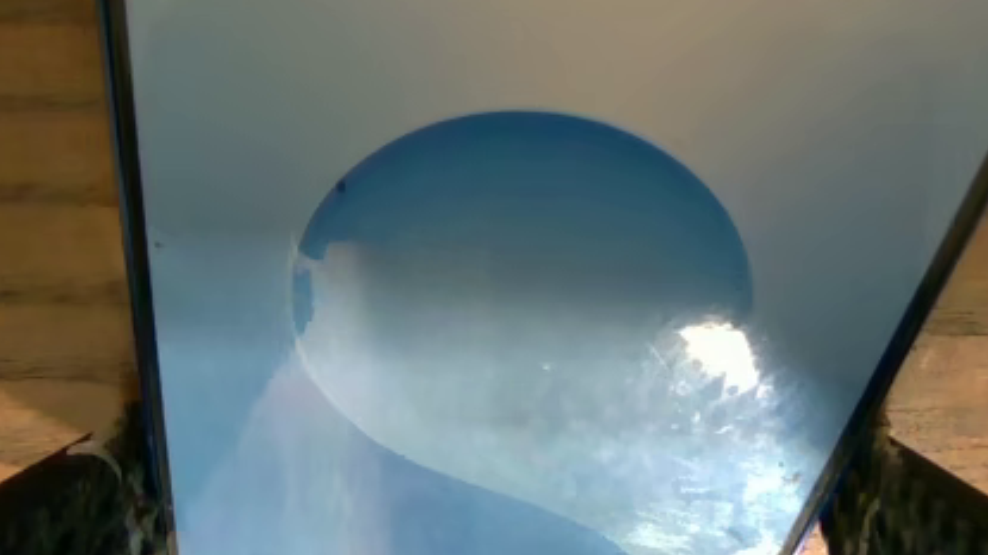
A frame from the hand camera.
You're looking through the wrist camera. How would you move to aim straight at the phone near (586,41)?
right 0.7cm, then up 5.6cm
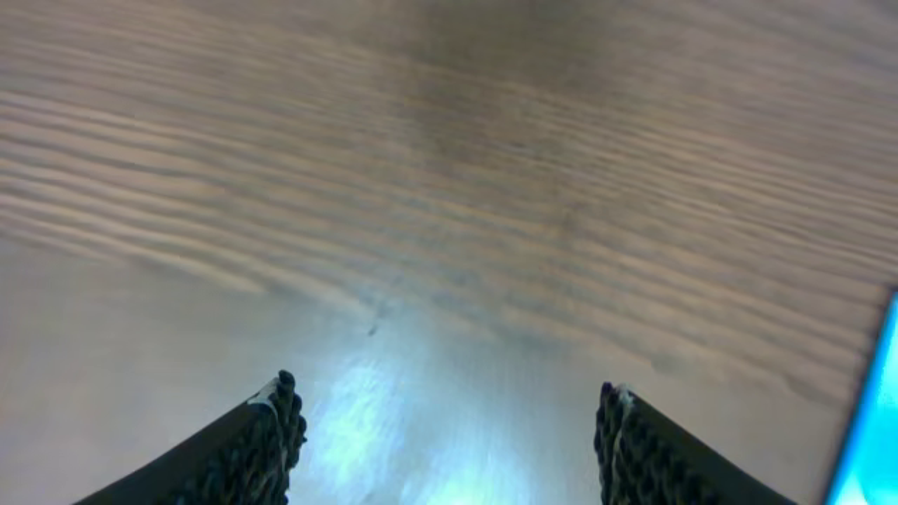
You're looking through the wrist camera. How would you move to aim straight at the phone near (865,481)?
right 23.8cm, then down 16.1cm
